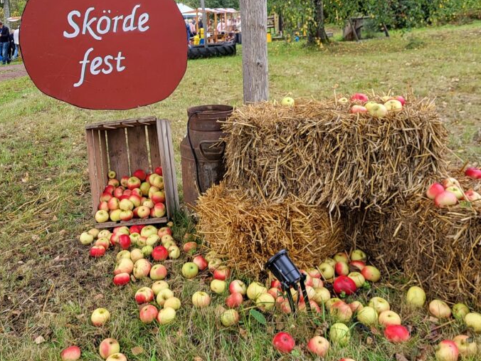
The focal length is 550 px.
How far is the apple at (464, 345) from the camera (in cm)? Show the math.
Edges: (462, 334), (471, 357)
Physical size ~ 8.9 cm
Apparent size = sqrt((471 - 462)**2 + (357 - 334)**2) = 25 px
Distance from the camera = focal length * physical size / apparent size = 550 * 8.9 / 25 = 195.8 cm
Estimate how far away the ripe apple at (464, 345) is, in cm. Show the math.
Edges: (461, 334), (471, 357)
Physical size ~ 9.1 cm
Apparent size = sqrt((471 - 461)**2 + (357 - 334)**2) = 25 px
Distance from the camera = focal length * physical size / apparent size = 550 * 9.1 / 25 = 200.2 cm
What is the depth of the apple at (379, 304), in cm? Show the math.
Edges: (368, 305), (389, 305)
Physical size ~ 8.2 cm
Apparent size = 389 - 368 = 21 px
Distance from the camera = focal length * physical size / apparent size = 550 * 8.2 / 21 = 214.8 cm
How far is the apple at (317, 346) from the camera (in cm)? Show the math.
Edges: (307, 346), (330, 346)
Physical size ~ 7.7 cm
Apparent size = 330 - 307 = 23 px
Distance from the camera = focal length * physical size / apparent size = 550 * 7.7 / 23 = 184.1 cm
